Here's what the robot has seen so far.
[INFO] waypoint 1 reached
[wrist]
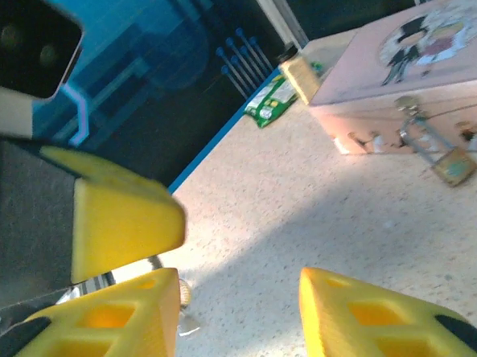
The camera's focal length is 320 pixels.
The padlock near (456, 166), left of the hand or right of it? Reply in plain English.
To bring the tool in line with the padlock near (456, 166), nudge it right.
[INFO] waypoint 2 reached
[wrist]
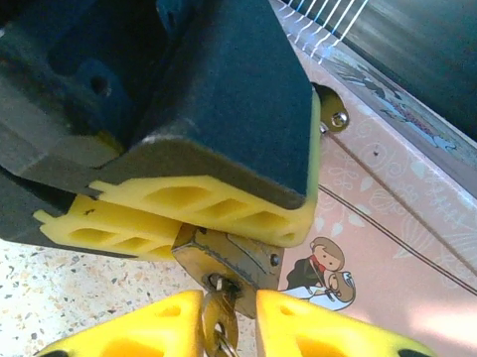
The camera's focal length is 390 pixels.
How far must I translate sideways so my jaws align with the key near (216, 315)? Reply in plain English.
The horizontal offset in the image from the tool tip to the key near (216, 315) is 0.003 meters to the left.
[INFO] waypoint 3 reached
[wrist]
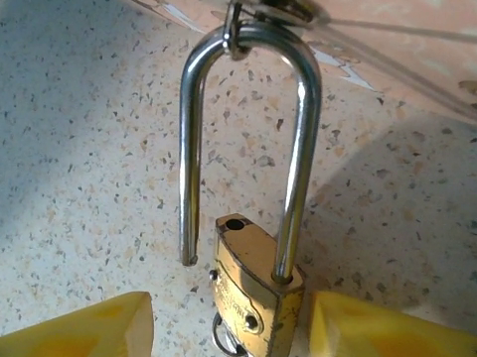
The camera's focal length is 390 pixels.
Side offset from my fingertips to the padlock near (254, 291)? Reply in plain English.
Measured left/right from the fingertips, the padlock near (254, 291) sits 0.006 meters to the right.
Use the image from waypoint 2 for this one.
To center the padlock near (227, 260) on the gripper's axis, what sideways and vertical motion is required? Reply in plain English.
Centering the claw on the padlock near (227, 260) means moving it 0.000 meters to the left and 0.014 meters up.
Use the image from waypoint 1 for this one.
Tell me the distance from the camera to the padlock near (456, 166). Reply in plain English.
The padlock near (456, 166) sits 0.285 meters from the camera.
